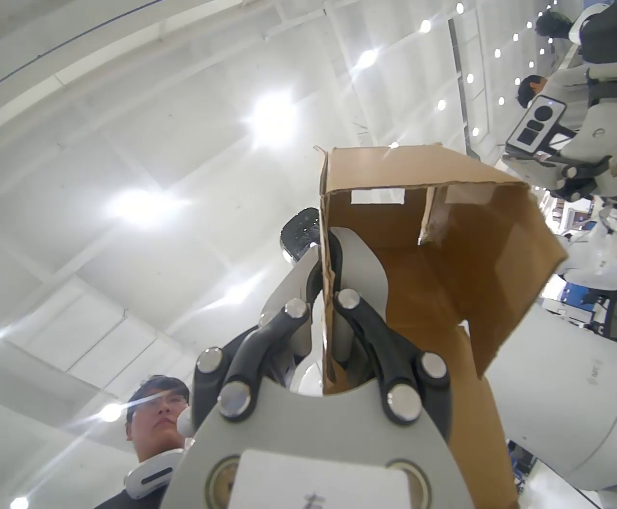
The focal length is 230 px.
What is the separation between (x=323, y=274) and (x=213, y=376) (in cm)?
5.7

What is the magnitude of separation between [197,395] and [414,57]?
225.43 inches

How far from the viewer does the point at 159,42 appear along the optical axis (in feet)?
9.756

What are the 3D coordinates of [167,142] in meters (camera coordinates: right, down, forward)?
(-2.309, -1.571, 3.448)

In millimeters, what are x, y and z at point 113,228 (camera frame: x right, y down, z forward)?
(-3201, -246, 3448)

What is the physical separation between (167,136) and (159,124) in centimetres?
19.5

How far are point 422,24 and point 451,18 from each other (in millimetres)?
739

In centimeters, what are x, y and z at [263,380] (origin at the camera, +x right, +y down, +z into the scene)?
(-1.5, 3.9, 6.5)

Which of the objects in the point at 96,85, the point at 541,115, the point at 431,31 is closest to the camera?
the point at 541,115

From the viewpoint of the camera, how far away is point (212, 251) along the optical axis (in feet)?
13.696

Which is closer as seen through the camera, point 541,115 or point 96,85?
point 541,115

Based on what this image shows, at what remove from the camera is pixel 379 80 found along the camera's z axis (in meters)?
4.107

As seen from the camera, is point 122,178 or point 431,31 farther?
point 431,31

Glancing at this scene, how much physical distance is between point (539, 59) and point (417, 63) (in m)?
3.532

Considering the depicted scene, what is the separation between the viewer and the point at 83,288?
360.8cm

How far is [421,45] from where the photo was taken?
413.4 centimetres

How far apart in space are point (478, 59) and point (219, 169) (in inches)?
225.79

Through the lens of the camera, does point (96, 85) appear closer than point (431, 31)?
Yes

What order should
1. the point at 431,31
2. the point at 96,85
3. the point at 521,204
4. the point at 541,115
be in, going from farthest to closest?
the point at 431,31 > the point at 96,85 > the point at 541,115 > the point at 521,204

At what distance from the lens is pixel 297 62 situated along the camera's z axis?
372.4 centimetres

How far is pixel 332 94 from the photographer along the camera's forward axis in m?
4.000

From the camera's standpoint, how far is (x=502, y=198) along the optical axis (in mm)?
116

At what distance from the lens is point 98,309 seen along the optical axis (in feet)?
12.385
